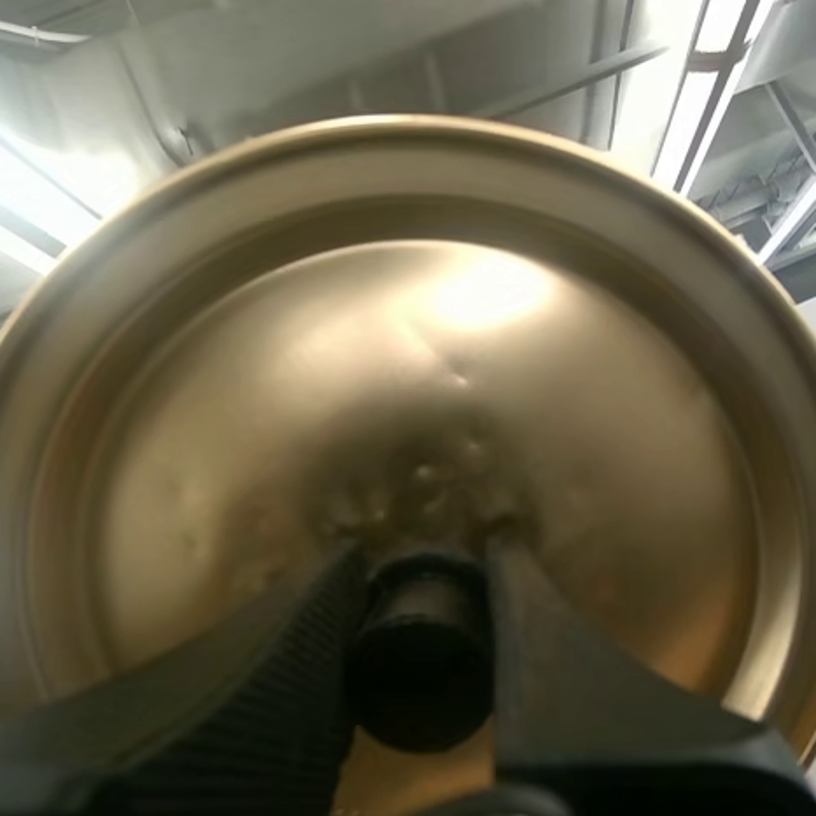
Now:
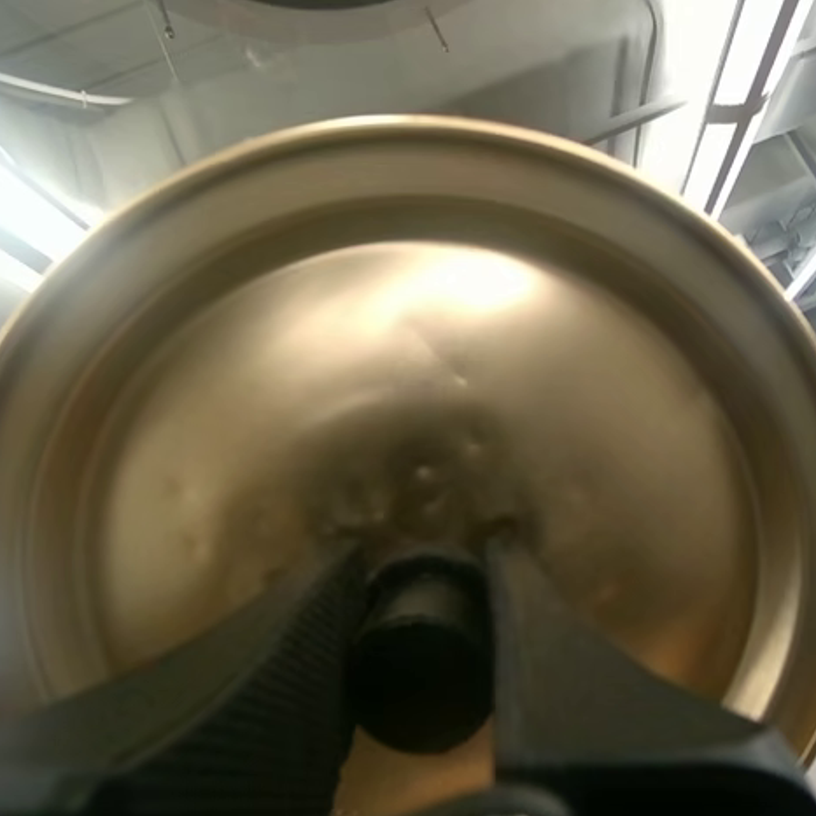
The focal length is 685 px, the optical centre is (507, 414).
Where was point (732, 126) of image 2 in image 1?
[713, 75]
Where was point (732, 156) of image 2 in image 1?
[713, 107]
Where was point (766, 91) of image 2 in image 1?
[748, 38]
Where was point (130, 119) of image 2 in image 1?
[86, 58]
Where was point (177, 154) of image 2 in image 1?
[138, 96]
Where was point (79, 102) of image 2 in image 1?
[31, 39]
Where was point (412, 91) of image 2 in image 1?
[385, 34]
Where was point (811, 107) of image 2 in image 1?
[794, 56]
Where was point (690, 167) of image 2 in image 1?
[670, 118]
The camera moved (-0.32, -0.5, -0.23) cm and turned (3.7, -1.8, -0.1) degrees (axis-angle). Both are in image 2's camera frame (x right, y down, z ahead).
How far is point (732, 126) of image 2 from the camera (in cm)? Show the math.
Match in image 1: (713, 75)
Lens distortion: small
Without the rotation = (713, 75) rotated by (-3.7, 1.8, 0.1) degrees = (731, 126)
Parallax in x = 731 - 732 = -1 px, too small to triangulate
Depth ≈ 199.5 cm
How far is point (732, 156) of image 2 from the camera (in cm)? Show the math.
Match in image 1: (713, 107)
Lens distortion: small
Without the rotation = (713, 107) rotated by (-3.7, 1.8, 0.1) degrees = (731, 156)
Parallax in x = 731 - 732 = -1 px, too small to triangulate
Depth ≈ 216.5 cm
